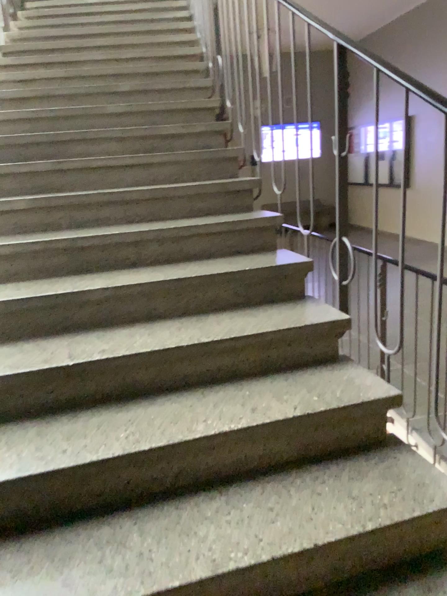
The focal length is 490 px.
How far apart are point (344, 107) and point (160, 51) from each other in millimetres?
2786

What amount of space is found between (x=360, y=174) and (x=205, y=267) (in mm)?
719

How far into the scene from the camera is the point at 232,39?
269cm

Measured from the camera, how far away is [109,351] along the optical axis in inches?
61.9

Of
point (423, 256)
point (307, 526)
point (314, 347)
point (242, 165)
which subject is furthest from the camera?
point (242, 165)

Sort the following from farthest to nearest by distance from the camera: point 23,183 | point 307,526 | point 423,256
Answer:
point 23,183
point 423,256
point 307,526

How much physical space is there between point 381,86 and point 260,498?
48.3 inches

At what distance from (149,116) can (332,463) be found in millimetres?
2411

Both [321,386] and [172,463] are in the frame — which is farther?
[321,386]

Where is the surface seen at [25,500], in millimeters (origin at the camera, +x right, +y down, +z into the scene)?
(-513, 545, 1281)

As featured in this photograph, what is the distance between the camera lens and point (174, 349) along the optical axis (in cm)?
161

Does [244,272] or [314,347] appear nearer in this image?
[314,347]

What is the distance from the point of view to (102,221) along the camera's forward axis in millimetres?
2318

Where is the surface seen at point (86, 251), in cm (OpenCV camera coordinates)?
(-57, -17, 206)

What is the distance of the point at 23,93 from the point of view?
333 cm

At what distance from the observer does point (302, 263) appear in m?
2.01

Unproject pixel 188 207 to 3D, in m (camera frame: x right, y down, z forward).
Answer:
(-0.17, -0.41, 2.40)

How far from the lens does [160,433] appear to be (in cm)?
136

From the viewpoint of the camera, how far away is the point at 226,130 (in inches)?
116

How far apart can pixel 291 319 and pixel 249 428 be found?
19.9 inches

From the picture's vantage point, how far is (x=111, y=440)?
4.41ft

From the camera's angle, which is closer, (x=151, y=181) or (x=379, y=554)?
(x=379, y=554)

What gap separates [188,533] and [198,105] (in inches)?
108
